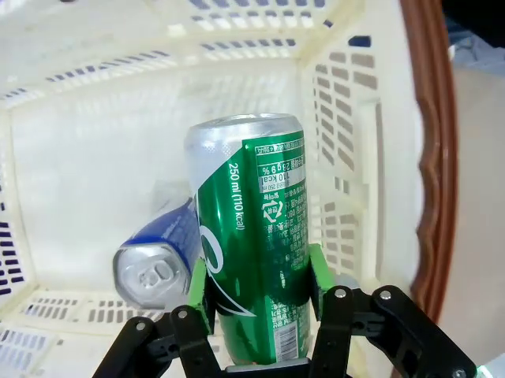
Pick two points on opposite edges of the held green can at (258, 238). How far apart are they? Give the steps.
Actual span: about 4.7 cm
Edge pixels: (201, 241), (308, 236)
Span in the image = sqrt((308 - 201)^2 + (241 - 236)^2) = 107 px
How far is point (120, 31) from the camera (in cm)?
14.5
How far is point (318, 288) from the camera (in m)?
0.114
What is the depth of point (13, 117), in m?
0.255
